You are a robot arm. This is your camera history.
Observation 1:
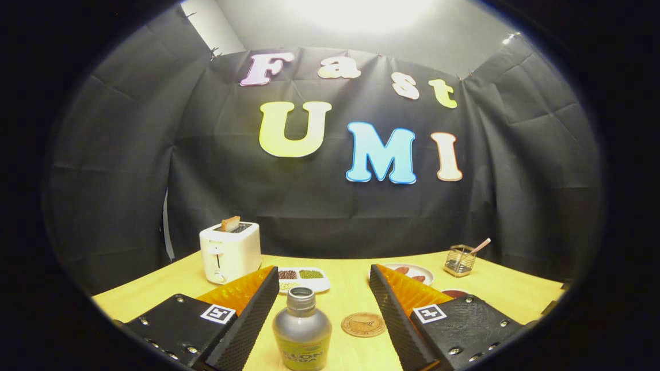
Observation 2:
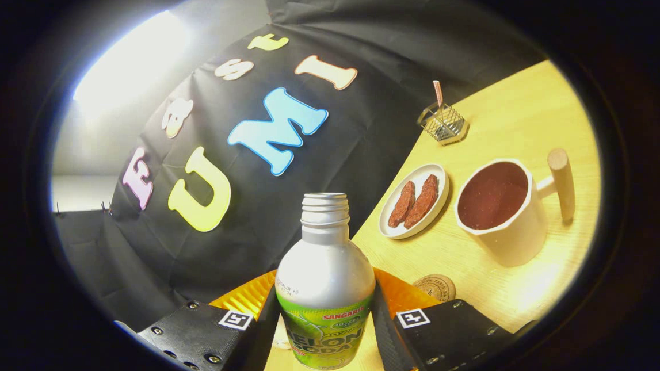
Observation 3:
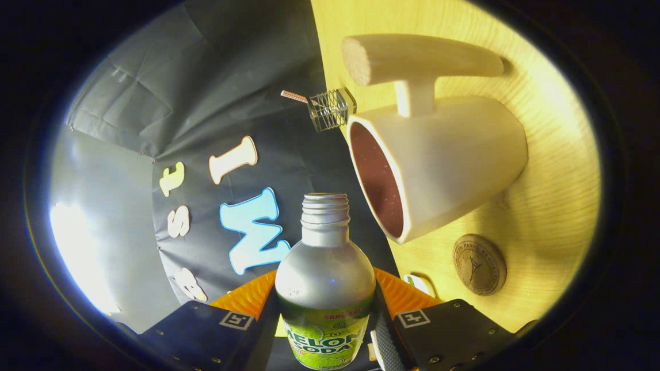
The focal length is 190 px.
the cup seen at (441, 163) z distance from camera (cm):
6.0
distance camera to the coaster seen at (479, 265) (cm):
12.2
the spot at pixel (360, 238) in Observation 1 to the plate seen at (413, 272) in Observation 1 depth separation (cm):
21.5
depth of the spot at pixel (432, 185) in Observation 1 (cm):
76.6
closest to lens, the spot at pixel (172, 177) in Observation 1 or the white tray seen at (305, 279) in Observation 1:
white tray seen at (305, 279) in Observation 1
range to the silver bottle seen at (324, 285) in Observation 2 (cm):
8.3
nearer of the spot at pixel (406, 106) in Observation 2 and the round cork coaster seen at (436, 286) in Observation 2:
round cork coaster seen at (436, 286) in Observation 2
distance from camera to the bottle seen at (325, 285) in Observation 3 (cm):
8.4
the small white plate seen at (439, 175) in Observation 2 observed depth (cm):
32.4
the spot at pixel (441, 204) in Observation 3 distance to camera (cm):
6.2
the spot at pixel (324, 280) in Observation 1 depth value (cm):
42.0
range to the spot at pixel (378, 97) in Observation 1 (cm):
79.9
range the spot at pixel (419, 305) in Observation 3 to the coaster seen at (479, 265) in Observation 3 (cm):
10.9
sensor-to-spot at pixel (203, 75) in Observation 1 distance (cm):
73.6
